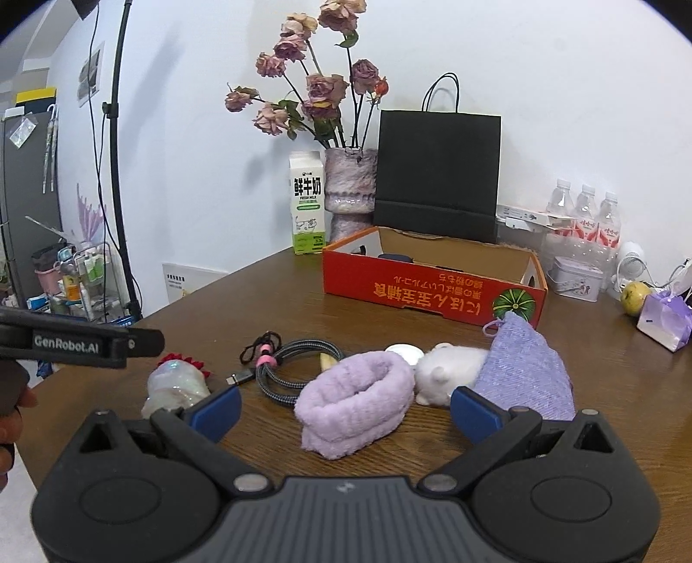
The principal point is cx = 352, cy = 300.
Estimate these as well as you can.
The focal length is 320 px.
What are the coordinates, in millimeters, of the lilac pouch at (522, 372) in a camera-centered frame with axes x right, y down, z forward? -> [134, 45, 217]
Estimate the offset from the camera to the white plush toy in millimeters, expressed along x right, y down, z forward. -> [82, 45, 249]
